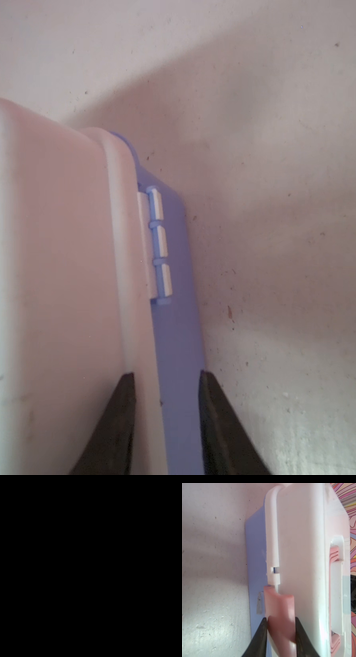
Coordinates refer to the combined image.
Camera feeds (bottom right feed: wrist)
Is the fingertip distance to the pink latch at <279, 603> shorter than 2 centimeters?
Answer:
no
